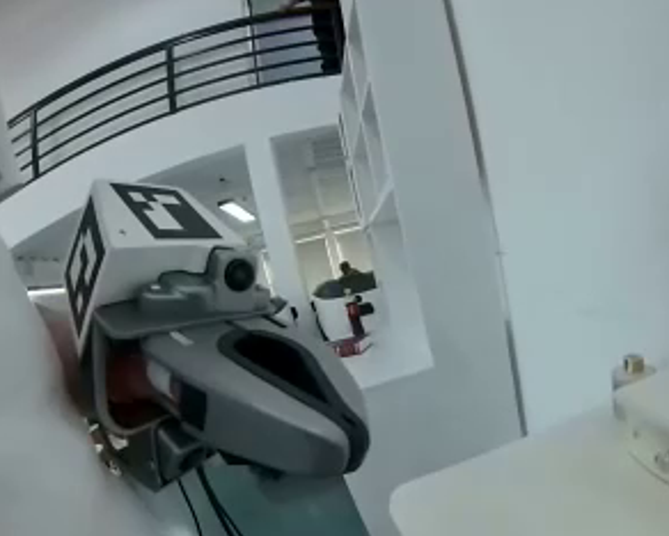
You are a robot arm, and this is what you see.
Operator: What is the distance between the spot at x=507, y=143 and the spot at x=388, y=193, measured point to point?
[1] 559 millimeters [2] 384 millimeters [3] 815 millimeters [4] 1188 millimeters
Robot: 2
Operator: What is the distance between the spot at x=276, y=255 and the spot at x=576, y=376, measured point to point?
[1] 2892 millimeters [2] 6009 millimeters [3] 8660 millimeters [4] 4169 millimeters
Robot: 1
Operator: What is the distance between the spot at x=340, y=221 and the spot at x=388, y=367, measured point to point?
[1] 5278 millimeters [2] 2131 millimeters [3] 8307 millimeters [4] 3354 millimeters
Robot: 4
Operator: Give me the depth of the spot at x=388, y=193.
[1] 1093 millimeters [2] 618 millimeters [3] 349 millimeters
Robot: 1
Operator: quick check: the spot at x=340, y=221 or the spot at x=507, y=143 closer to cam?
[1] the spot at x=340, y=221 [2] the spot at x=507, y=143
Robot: 2
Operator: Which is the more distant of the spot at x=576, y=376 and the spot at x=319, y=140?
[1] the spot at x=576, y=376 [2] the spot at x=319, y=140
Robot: 2
